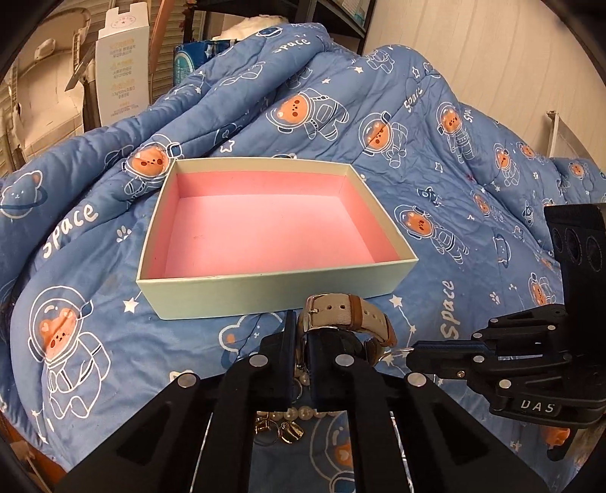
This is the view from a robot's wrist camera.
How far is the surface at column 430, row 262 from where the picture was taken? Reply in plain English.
That's 9.4 inches.
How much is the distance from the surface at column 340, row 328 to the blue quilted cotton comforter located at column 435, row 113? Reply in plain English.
Straight line: 18.0 inches.
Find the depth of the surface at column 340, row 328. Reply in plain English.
3.8 inches.
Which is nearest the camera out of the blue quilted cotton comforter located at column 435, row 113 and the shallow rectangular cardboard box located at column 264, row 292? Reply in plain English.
That would be the shallow rectangular cardboard box.
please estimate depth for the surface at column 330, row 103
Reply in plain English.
Its depth is about 10.6 inches.
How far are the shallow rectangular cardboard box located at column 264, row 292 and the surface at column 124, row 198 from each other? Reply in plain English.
They're about 7.1 inches apart.
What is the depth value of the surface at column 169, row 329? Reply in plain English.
Looks like 5.4 inches.
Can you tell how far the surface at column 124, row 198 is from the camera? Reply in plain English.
The camera is 7.1 inches from the surface at column 124, row 198.
